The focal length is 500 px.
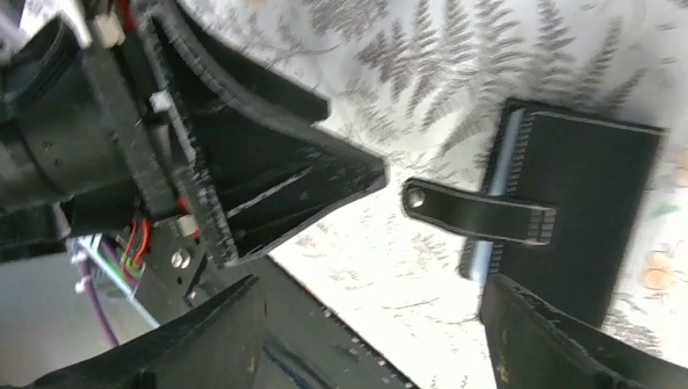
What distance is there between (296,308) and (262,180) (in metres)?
0.17

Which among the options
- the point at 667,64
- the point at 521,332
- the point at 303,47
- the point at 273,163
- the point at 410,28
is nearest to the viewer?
the point at 521,332

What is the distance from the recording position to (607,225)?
223 mm

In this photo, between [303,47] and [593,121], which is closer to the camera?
[593,121]

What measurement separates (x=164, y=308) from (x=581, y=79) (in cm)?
35.2

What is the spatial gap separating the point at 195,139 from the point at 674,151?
8.49 inches

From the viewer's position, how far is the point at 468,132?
0.28 metres

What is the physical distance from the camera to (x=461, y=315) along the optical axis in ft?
0.96

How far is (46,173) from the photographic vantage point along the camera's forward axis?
20.0 cm

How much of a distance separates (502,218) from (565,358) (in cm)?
14.5

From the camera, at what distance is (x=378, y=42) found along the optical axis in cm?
30.6

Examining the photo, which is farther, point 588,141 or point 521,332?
point 588,141

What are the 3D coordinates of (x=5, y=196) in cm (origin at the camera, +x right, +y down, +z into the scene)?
(-13.0, 0.1, 20.0)

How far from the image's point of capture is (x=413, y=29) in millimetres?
293

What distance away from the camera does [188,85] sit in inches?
6.98

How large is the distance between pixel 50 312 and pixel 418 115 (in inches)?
16.78

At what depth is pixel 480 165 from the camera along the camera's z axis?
0.916ft

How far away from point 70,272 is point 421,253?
1.170 ft

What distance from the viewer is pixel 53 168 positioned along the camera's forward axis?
0.655ft

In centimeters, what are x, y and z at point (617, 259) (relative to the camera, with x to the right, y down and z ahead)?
(12.8, 3.0, 22.4)

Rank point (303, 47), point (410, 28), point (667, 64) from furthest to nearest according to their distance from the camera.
1. point (303, 47)
2. point (410, 28)
3. point (667, 64)

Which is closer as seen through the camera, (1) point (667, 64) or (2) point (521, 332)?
(2) point (521, 332)

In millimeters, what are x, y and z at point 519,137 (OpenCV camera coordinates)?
(83, -27, 233)
